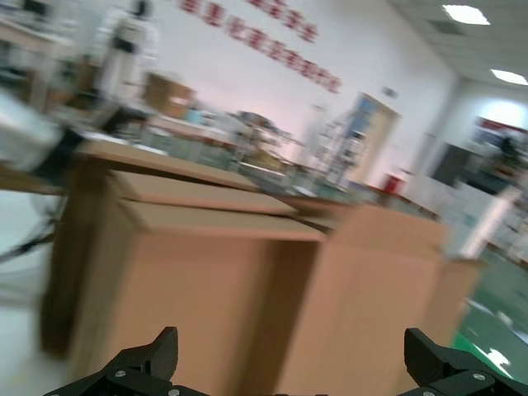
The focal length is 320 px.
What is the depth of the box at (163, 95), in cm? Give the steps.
Physical span ≈ 39.9 cm
Edge pixels: (146, 88), (188, 105)
Span in pixels = √((188 - 146)² + (105 - 88)²) = 45 px
Distance = focal length · physical span / span in pixels = 320 · 39.9 / 45 = 283.7 cm
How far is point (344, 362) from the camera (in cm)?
38.2
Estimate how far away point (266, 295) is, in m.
0.376
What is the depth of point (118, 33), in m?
3.480
